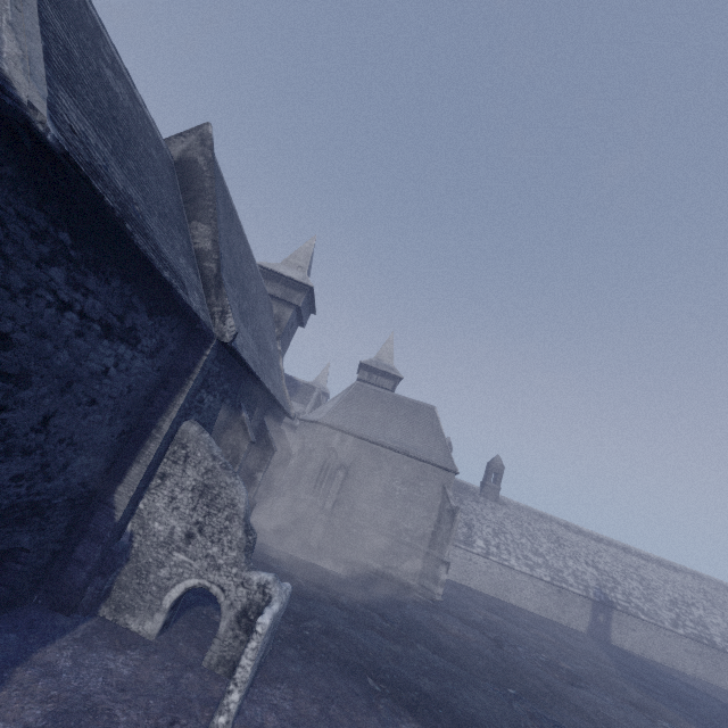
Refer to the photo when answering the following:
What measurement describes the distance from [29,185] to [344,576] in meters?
20.7

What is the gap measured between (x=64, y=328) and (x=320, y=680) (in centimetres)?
989

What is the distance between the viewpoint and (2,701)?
17.9 feet

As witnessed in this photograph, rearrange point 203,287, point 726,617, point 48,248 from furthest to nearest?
1. point 726,617
2. point 203,287
3. point 48,248

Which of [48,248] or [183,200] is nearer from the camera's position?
[48,248]

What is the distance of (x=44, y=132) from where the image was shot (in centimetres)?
411

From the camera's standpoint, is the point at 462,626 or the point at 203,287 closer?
the point at 203,287

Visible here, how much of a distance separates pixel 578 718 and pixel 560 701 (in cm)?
98

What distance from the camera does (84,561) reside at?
8.18 m

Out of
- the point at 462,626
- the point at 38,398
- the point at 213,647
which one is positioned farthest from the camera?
the point at 462,626

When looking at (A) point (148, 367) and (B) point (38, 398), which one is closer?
(B) point (38, 398)

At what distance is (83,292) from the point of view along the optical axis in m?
6.06

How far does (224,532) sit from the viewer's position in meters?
8.84

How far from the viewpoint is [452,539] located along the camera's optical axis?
2214cm

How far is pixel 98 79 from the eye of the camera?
6.75 m

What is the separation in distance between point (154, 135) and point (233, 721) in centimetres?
1360

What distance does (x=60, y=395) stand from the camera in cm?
638

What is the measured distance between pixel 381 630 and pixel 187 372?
40.2ft

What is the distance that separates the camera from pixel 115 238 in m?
6.29

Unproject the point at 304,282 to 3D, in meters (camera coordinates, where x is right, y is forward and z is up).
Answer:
(-3.95, 24.08, 5.38)

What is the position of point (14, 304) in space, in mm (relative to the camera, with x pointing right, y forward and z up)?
(-4850, 5047, 828)

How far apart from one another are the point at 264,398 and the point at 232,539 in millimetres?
8380

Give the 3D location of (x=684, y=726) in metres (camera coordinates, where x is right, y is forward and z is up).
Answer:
(14.79, 16.81, -16.73)
